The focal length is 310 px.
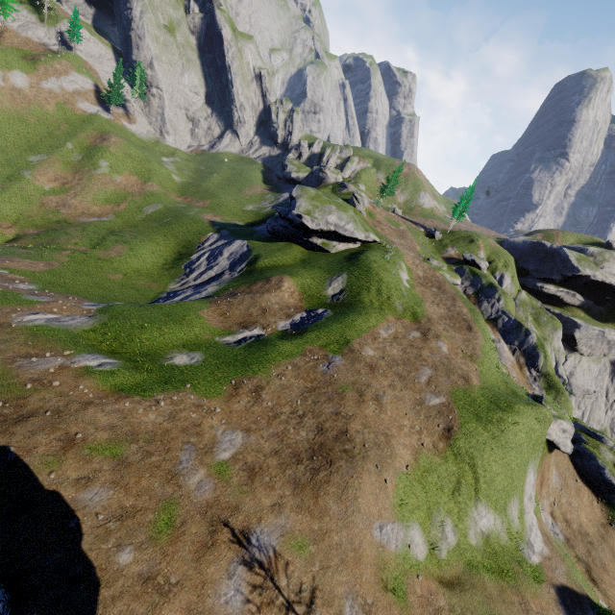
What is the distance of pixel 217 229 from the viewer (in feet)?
159

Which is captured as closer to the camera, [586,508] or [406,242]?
[586,508]

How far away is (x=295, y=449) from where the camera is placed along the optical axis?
17.3 meters

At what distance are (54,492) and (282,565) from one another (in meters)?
9.51

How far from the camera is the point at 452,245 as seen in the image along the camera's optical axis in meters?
56.4

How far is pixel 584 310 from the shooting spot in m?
58.0

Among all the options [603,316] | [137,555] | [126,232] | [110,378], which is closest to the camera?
[137,555]

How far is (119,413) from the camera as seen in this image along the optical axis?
15.8 meters

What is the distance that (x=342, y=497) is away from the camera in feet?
51.7

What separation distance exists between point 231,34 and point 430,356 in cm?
9102

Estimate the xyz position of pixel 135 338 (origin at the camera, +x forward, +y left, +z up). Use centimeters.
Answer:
(2306, 1286, -234)

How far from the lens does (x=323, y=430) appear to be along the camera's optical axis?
725 inches

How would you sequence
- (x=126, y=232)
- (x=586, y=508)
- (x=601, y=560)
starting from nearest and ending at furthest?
(x=601, y=560)
(x=586, y=508)
(x=126, y=232)

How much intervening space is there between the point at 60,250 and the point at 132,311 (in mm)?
21103

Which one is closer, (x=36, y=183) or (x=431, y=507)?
(x=431, y=507)

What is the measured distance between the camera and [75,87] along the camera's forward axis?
61281 millimetres

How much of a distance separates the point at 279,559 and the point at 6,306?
2442 cm

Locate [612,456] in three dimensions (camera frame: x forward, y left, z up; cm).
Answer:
(3031, -3008, -1473)

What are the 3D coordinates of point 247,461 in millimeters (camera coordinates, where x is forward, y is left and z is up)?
(16156, 3156, -8103)

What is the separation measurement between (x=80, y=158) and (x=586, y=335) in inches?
3717

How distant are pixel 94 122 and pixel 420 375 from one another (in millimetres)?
74392

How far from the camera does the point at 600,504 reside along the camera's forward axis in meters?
28.4

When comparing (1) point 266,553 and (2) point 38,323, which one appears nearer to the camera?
(1) point 266,553
